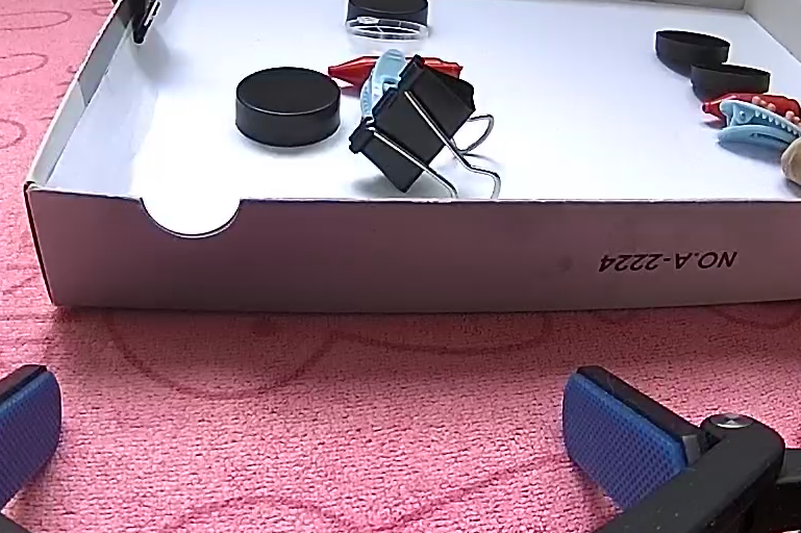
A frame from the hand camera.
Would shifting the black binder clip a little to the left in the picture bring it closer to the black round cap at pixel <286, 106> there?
yes
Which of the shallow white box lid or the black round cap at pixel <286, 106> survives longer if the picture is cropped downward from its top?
the shallow white box lid
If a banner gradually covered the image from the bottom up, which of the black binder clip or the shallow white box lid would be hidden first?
the shallow white box lid
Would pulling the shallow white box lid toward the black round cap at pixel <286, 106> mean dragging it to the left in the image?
yes
